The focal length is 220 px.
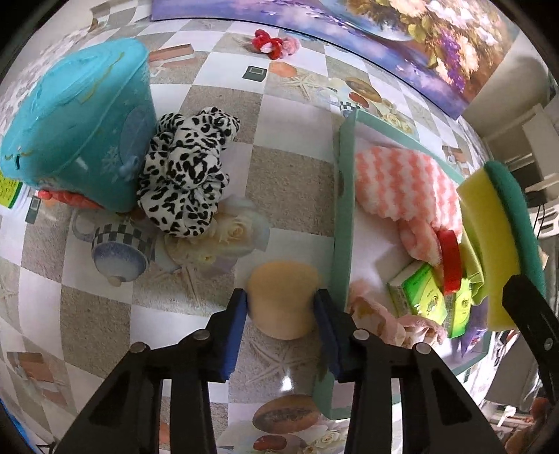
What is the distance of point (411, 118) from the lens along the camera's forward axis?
21.8 cm

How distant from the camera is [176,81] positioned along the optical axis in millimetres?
140

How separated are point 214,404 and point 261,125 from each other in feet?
0.683

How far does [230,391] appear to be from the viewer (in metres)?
0.113

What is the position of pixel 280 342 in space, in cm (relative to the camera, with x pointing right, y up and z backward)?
(0.1, -6.7, -12.9)

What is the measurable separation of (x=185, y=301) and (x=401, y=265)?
0.555ft

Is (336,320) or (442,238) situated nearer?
(336,320)

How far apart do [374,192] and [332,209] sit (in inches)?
1.38

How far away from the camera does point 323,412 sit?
0.333ft

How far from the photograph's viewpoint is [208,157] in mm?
100

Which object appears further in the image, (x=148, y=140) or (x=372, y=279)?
(x=372, y=279)

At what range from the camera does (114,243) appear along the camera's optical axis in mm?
111

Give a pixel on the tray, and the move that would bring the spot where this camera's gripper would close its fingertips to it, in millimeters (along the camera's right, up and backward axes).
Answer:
[344, 224], offset (43, 45, -4)

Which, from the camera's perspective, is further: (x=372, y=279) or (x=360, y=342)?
(x=372, y=279)

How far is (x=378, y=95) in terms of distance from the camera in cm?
20.7

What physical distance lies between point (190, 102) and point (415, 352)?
21.6cm

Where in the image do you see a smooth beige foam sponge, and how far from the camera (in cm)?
[283, 300], 11.7 cm

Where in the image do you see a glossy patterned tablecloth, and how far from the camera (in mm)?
[287,115], 160 mm

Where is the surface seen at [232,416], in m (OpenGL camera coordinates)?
(-0.032, -0.123, -0.109)

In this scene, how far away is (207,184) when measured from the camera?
0.357ft
